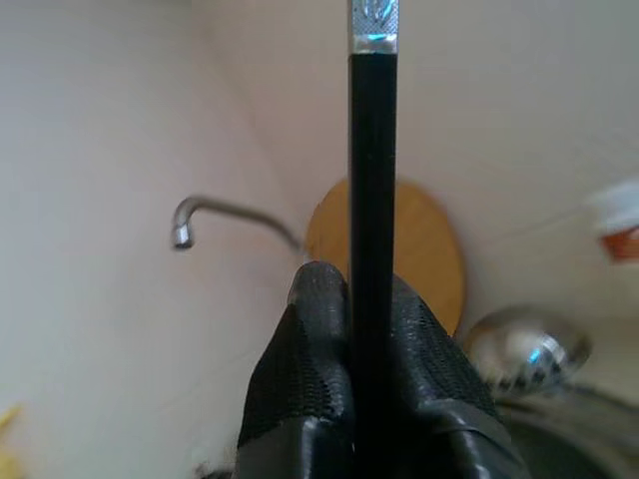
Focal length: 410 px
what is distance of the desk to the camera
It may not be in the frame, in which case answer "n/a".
n/a
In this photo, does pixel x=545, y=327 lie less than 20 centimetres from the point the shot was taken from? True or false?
False.
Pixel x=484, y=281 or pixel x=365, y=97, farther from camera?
Pixel x=484, y=281.
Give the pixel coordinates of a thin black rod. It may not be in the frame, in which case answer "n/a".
x=371, y=200
